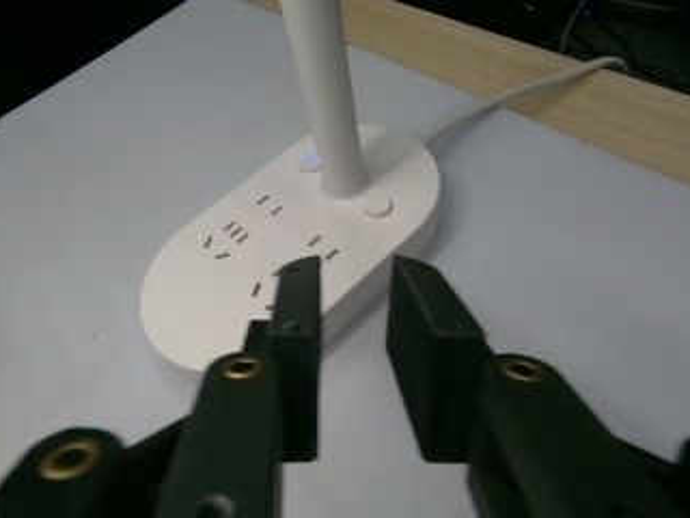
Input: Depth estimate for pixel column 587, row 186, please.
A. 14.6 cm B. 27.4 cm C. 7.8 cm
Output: B.
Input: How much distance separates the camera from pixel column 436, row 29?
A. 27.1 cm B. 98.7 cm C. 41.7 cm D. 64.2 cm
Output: C.
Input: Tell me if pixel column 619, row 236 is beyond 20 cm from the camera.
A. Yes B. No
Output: A.
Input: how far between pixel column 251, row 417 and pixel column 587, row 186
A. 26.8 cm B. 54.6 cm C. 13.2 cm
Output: A.
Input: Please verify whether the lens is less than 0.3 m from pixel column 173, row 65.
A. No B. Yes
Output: A.
